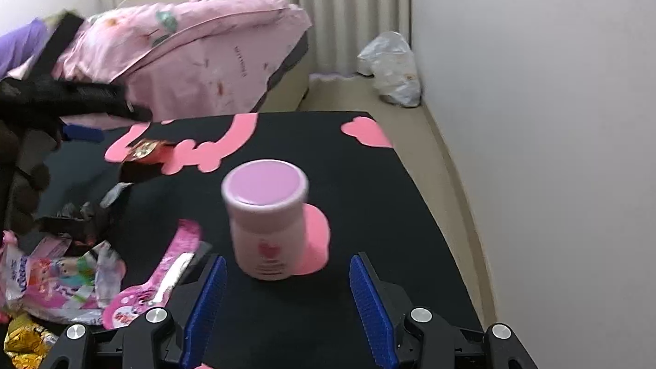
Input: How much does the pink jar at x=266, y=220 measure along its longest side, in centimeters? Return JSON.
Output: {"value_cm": 7.8}
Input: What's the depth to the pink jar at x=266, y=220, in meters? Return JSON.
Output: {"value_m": 0.154}
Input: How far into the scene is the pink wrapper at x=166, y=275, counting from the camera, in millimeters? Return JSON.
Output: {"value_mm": 169}
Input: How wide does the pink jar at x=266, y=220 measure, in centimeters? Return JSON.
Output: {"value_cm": 4.3}
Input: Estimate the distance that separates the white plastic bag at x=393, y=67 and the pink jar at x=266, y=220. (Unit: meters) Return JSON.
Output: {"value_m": 1.598}
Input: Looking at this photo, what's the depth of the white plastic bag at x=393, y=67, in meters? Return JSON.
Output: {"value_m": 1.450}
